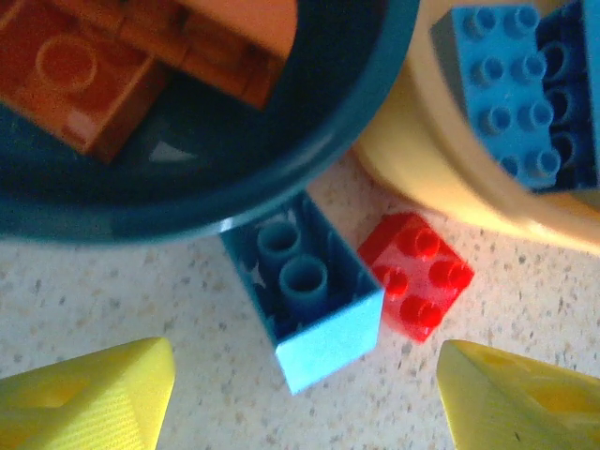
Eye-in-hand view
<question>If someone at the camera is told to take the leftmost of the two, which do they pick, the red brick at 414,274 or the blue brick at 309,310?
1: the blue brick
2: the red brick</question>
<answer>1</answer>
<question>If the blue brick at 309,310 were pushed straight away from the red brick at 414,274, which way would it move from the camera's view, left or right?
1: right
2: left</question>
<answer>2</answer>
